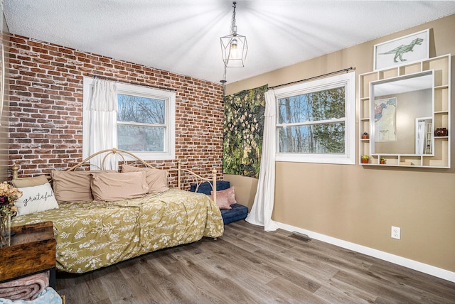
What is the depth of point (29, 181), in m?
2.520
